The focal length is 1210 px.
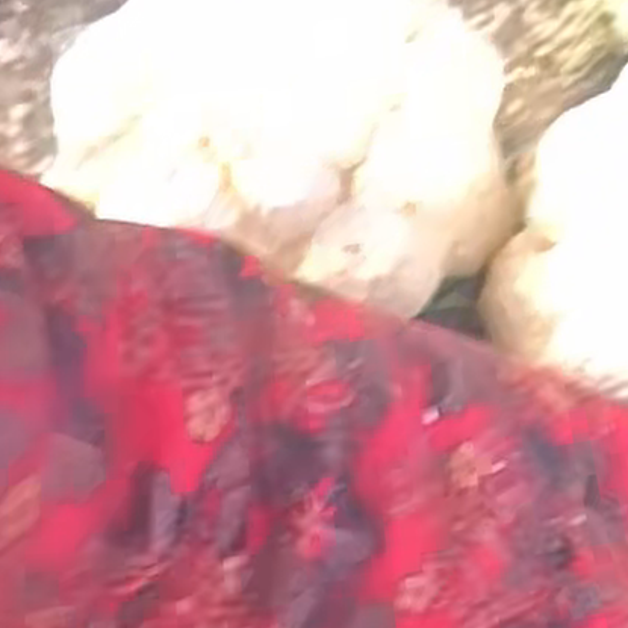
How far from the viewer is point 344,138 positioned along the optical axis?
17.07 inches

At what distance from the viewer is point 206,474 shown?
0.285 m

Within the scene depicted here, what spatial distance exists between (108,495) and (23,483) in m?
0.032

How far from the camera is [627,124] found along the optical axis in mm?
454

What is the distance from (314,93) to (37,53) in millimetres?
247

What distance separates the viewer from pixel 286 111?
430 millimetres

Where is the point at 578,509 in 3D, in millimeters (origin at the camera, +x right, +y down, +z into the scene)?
(68, 50, 328)

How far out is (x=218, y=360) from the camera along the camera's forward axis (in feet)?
0.942

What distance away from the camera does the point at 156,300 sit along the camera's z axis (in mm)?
289

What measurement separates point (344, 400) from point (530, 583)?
0.069m

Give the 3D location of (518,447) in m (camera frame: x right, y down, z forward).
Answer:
(0.053, 0.034, 0.327)

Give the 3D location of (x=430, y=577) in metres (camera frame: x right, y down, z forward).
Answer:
(0.029, 0.065, 0.316)

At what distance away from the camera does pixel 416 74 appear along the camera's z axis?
0.453 m

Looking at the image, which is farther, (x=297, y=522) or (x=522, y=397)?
(x=522, y=397)

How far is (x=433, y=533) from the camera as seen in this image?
315 mm

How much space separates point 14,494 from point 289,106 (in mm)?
228

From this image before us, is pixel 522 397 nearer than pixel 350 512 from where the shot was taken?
No

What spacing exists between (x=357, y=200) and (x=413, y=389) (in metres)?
0.129

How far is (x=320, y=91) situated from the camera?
43.6 cm

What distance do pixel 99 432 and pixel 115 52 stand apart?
0.236 m
